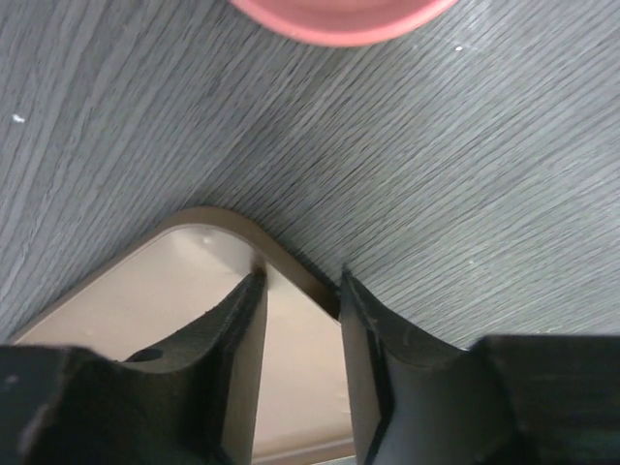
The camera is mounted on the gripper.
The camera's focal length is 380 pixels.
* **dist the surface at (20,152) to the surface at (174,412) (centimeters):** 11.5
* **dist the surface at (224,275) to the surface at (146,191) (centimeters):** 4.4
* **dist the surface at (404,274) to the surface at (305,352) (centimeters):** 6.7
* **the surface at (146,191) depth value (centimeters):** 12.9
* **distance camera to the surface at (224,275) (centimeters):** 15.1
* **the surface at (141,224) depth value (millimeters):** 138
